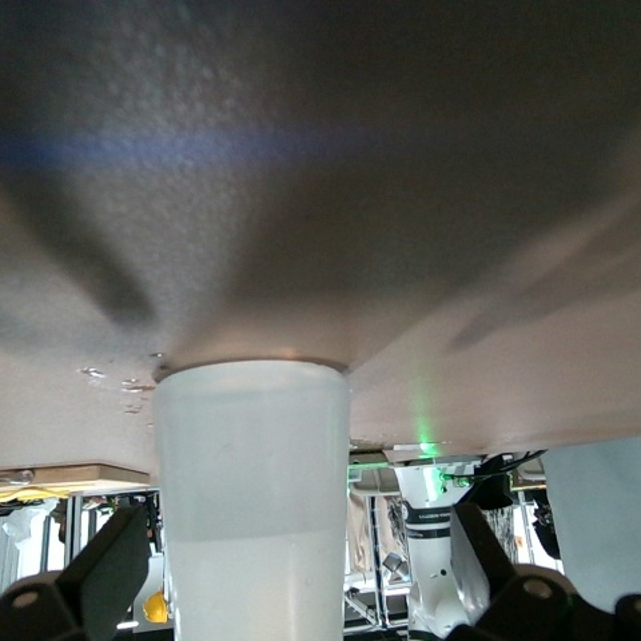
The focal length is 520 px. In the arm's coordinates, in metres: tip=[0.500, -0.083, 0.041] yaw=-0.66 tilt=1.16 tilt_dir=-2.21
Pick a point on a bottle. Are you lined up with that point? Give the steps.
Bottle: at (253, 494)
Going straight down, the gripper lands at: (300, 510)
Error right in the picture ≈ -0.014 m
Error up in the picture ≈ 0.005 m
Picture right, in the arm's axes = (cos(yaw), sin(yaw)) = (cos(-0.66), sin(-0.66)) = (0.790, -0.613)
Picture up, in the arm's axes = (-sin(yaw), cos(yaw)) = (0.613, 0.790)
Move = error right · picture right + error up · picture up = -0.014 · (0.790, -0.613) + 0.005 · (0.613, 0.790) = (-0.008, 0.013) m
Goal = tip + move = (0.500, -0.083) + (-0.008, 0.013) = (0.492, -0.070) m
Distance to move = √((-0.008)² + 0.013²) = 0.015 m
Lined up (within 0.02 m)? 0.015 < 0.02, so yes
